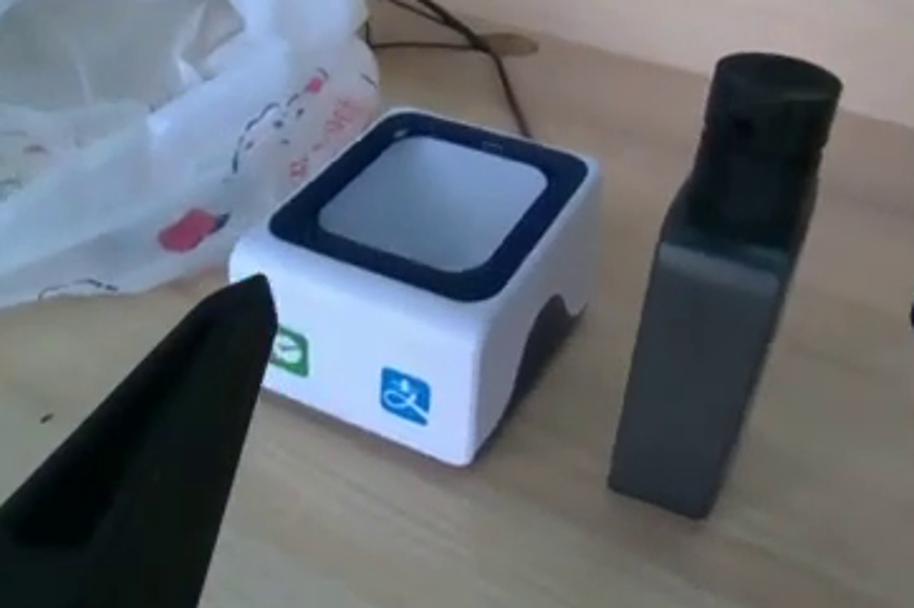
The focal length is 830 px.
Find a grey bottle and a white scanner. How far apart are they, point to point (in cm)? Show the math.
Grey bottle: at (718, 293), depth ≈ 22.0 cm
White scanner: at (410, 281), depth ≈ 26.3 cm
Difference across the image ≈ 8.8 cm
Depth difference = 26.3 - 22.0 = 4.3 cm
Total distance = √(difference across the image² + depth difference²) = √(8.8² + 4.3²) = 9.8 cm
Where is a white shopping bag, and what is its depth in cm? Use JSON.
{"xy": [13, 94], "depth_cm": 47.1}
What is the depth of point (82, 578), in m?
0.070
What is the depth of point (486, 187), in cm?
30.6
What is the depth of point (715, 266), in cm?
21.6
